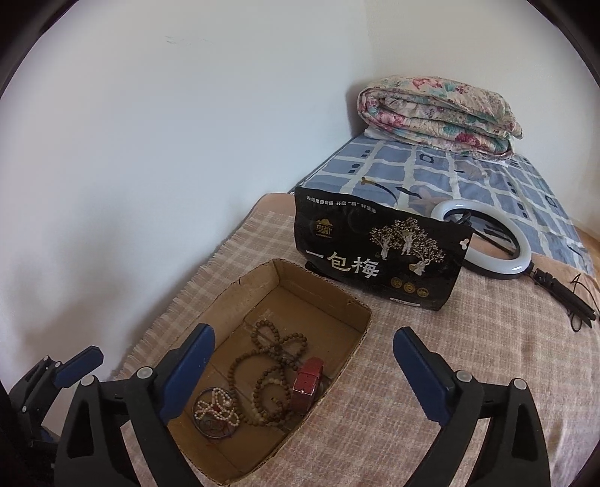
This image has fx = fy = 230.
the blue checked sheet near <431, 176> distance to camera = 59.3 cm.
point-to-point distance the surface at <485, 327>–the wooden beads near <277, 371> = 30.1 cm.
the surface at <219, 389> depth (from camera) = 24.3 cm.
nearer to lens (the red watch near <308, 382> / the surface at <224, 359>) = The red watch near <308, 382>.
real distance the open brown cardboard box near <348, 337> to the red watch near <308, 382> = 10.1 cm.
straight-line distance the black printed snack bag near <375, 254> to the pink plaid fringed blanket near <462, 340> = 17.8 cm.
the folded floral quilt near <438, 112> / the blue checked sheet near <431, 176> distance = 37.8 cm.
